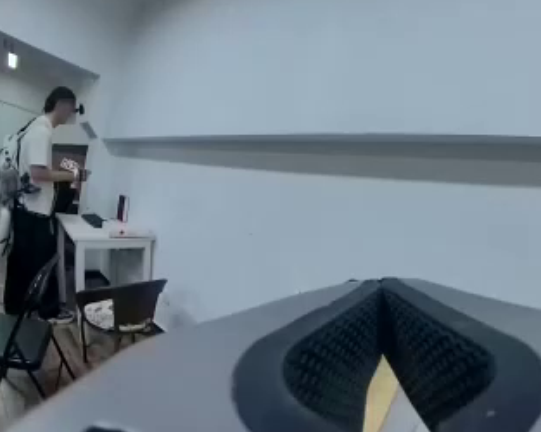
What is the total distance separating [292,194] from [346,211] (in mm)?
300

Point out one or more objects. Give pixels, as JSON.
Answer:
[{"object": "yellow table", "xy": [381, 396]}]

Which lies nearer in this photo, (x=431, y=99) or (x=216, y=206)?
(x=431, y=99)

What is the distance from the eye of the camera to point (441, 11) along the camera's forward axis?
2.170 feet

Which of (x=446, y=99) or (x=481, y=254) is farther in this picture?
(x=481, y=254)

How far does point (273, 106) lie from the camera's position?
118.8 centimetres

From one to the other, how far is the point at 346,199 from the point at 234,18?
137.4 cm

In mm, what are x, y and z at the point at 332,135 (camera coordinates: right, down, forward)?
(241, -326, 1021)

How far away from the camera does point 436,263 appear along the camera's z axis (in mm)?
882

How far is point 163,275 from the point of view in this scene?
2.083 meters

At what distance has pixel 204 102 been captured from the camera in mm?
1543

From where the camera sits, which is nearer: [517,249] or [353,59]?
[517,249]

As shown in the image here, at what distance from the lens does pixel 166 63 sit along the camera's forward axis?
1.953 metres

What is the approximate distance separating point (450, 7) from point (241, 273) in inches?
65.06

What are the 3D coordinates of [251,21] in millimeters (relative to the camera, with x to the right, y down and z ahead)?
(-198, -1119, 1353)

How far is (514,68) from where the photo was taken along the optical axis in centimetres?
51.4

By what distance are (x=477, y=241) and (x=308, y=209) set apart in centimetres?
75.9

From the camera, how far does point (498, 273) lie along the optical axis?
2.395 feet
